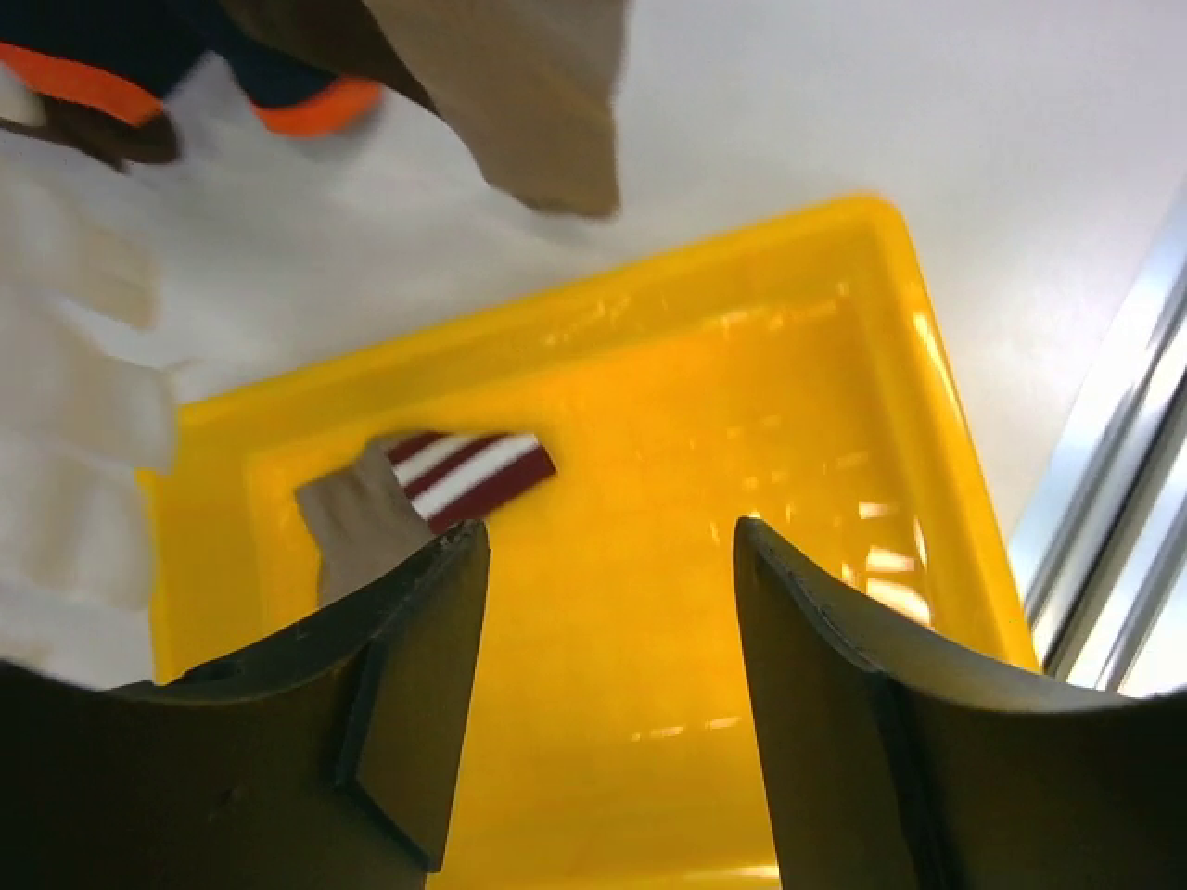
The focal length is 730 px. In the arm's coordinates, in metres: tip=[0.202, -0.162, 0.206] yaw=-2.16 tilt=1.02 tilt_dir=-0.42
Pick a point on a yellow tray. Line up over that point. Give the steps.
Yellow tray: pixel (755, 371)
Where the gripper would land: (726, 537)
Gap right in the picture ≈ 0.015 m
Gap up in the picture ≈ 0.074 m
Picture right, in the arm's axes = (cos(yaw), sin(yaw)) = (cos(-2.16), sin(-2.16)) = (-0.556, -0.831)
Picture up, in the arm's axes = (-sin(yaw), cos(yaw)) = (0.831, -0.556)
Move = gap right · picture right + gap up · picture up = 0.015 · (-0.556, -0.831) + 0.074 · (0.831, -0.556) = (0.053, -0.054) m
Target = tip + move = (0.202, -0.162) + (0.053, -0.054) = (0.255, -0.216) m
Length of the move = √(0.053² + (-0.054)²) = 0.076 m
Lined up to begin with (within 0.02 m)? 0.076 ≥ 0.02, so no
